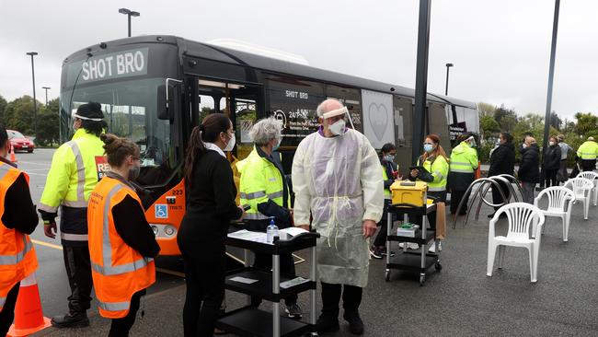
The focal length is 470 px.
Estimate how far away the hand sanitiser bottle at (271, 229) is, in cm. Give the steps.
Opposite edges: (273, 218), (271, 243)
Physical span ≈ 19.7 cm
Span in pixels = √((273 - 271)² + (243 - 218)²) = 25 px
Distance = focal length · physical span / span in pixels = 470 · 19.7 / 25 = 370.4 cm
